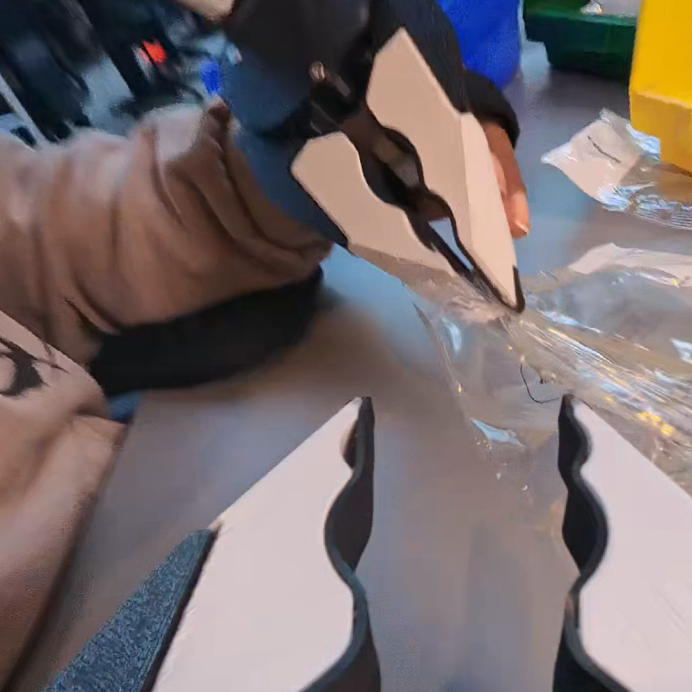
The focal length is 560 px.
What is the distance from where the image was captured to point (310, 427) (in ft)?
1.001

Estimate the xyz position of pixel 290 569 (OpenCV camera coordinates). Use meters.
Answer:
(-0.008, 0.034, 0.083)

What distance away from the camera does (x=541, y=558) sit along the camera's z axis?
0.189 metres

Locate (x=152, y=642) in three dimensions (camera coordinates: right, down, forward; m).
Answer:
(-0.025, 0.039, 0.074)

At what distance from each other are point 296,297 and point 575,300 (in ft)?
0.584

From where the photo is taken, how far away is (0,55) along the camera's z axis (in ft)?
11.334

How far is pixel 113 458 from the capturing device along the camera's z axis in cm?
36.2

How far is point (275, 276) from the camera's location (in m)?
0.394

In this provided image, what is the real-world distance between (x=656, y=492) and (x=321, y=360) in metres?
0.272

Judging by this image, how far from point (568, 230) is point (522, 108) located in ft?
0.836

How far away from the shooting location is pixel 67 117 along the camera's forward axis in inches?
147.29

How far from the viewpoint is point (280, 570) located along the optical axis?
3.27 inches

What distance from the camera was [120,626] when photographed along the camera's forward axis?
7.8 centimetres

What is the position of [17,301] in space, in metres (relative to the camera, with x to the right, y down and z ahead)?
(-0.195, -0.018, 0.415)

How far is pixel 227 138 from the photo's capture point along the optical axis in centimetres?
36.2

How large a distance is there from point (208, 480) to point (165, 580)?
22.4 centimetres
